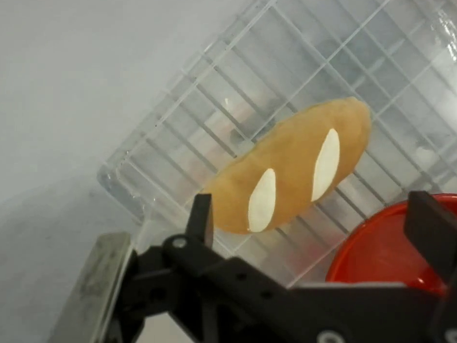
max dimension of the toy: 13.7 centimetres
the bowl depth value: 29.6 centimetres
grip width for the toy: 5.9 centimetres
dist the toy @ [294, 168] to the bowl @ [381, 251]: 11.9 centimetres
